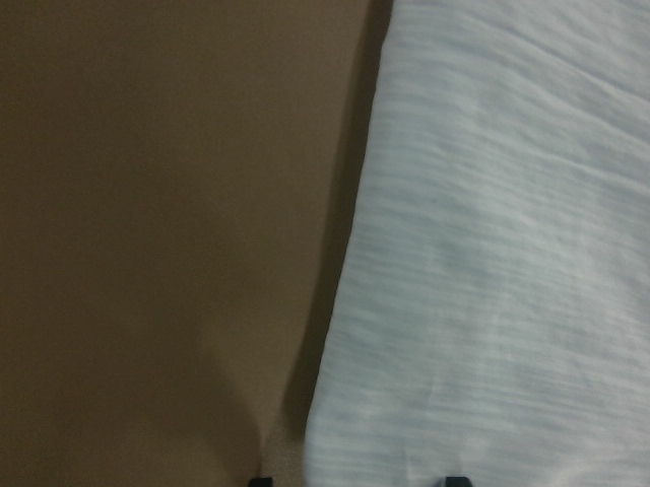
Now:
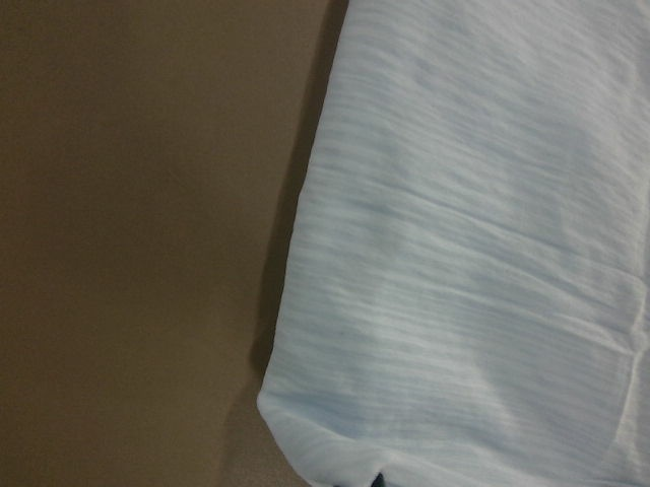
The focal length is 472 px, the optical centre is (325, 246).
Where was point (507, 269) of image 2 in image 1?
[622, 137]
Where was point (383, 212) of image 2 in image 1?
[483, 56]
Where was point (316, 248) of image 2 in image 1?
[405, 95]
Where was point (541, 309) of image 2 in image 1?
out of view
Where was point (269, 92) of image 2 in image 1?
out of view
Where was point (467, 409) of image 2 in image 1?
[575, 304]
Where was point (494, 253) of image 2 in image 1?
[607, 116]
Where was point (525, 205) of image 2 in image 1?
[642, 61]
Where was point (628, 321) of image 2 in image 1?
out of view
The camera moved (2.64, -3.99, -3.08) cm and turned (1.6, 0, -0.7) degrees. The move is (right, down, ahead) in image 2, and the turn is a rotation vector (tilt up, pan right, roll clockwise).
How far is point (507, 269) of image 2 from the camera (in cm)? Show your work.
Match in image 1: (622, 137)
Lens distortion: small
Corrected for the turn = (622, 137) rotated by (-1.6, 0, 0.7) degrees = (621, 154)
Disparity in y = 154 - 269 = -115 px
Pixels from centre = 154 - 246 = -92 px
Depth = (focal length * move down - pixels from centre * move ahead) / disparity = (472 * (-3.99) - (-92) * (-3.08)) / (-115) = (-1883.28 - 283.36) / (-115) = -2166.64 / (-115) = 18.8 cm
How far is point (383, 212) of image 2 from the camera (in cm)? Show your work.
Match in image 1: (483, 56)
Lens distortion: small
Corrected for the turn = (483, 56) rotated by (-1.6, 0, 0.7) degrees = (484, 73)
Disparity in y = 73 - 212 = -139 px
Pixels from centre = 73 - 246 = -173 px
Depth = (focal length * move down - pixels from centre * move ahead) / disparity = (472 * (-3.99) - (-173) * (-3.08)) / (-139) = (-1883.28 - 532.84) / (-139) = -2416.12 / (-139) = 17.4 cm
